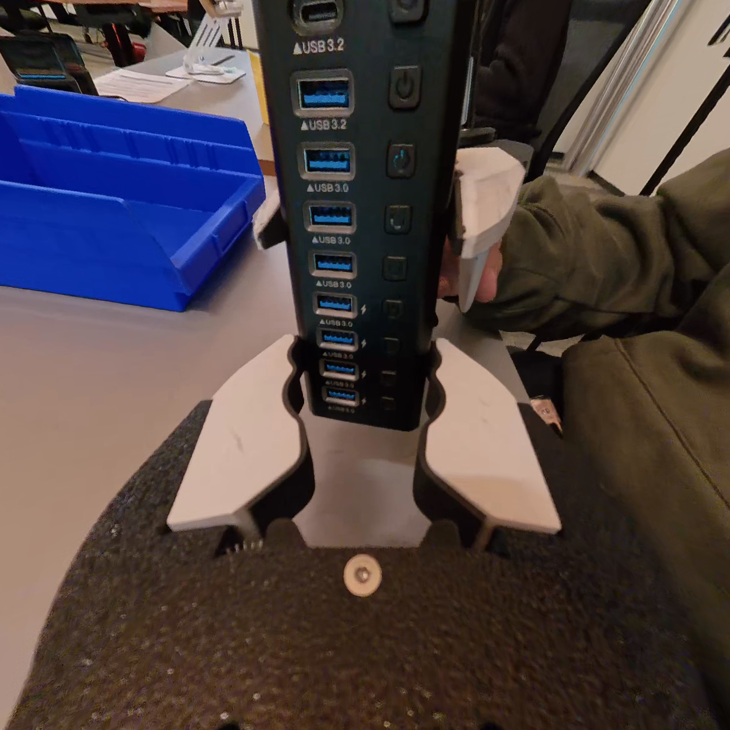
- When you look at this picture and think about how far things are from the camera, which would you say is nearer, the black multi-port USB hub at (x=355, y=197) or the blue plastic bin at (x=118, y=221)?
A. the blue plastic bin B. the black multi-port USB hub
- B.
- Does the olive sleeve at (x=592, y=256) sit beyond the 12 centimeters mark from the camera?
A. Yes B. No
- A.
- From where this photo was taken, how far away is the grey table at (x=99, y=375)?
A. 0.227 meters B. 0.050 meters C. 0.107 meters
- A.
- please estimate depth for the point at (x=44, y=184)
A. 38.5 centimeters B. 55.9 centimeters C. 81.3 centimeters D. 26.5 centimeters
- A.
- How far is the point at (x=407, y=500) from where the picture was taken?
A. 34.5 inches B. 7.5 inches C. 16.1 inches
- B.
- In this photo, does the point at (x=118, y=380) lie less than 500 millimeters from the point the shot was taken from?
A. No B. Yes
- B.
